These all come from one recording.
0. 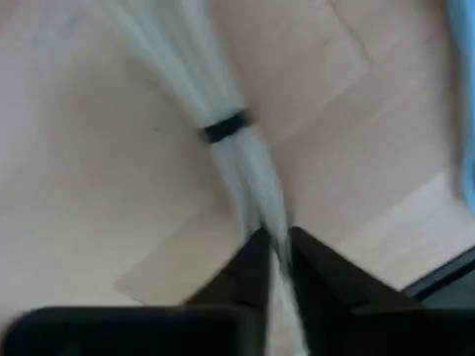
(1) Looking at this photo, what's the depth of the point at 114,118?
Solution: 82 mm
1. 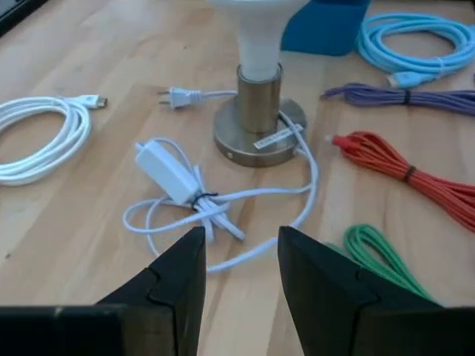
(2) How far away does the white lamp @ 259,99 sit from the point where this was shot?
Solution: 293 mm
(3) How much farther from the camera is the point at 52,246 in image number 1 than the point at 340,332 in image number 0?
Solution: 210 mm
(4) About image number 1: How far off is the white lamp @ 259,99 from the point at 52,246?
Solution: 229 mm
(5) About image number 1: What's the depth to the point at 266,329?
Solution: 230 mm
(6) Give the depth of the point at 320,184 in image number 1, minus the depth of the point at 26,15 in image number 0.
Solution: 239 mm
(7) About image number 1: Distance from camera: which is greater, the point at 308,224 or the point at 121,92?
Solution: the point at 121,92
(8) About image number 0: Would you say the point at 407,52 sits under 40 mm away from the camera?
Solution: no
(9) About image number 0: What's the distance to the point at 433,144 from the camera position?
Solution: 91 mm
